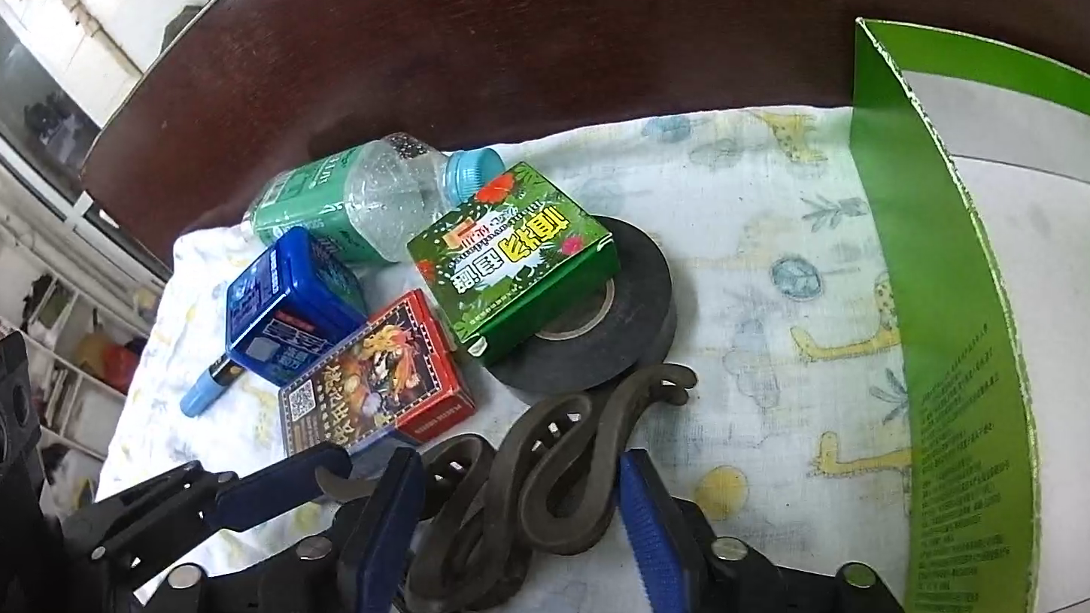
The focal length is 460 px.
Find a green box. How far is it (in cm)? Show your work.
Position in the image: (505, 262)
Opposite edges: (440, 309), (581, 207)
Size in pixels = √((581 - 440)² + (309 - 207)²) = 174 px
Physical size ≈ 5.7 cm
Distance = focal length · physical size / size in pixels = 460 · 5.7 / 174 = 15.1 cm
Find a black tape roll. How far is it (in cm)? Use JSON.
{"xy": [622, 330], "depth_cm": 14.3}
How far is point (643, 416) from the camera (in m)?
0.145
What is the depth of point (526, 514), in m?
0.109
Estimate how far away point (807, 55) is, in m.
0.134
